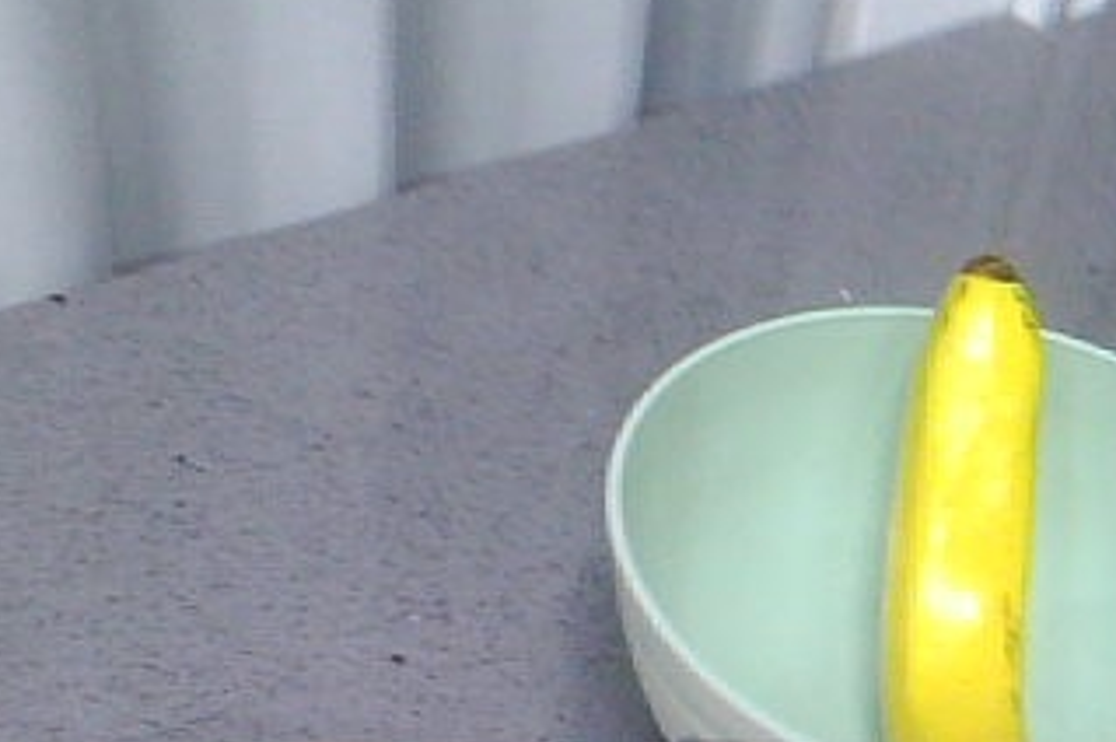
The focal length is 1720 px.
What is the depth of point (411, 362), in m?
0.632
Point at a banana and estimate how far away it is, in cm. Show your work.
Location: (960, 544)
Endpoints: (889, 527), (1029, 530)
Size in pixels = √((1029 − 889)² + (530 − 527)²) = 140 px
Physical size ≈ 3.8 cm
Distance = focal length × physical size / size in pixels = 1720 × 3.8 / 140 = 46.7 cm
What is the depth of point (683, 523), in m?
0.492
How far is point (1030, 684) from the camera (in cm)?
51.7
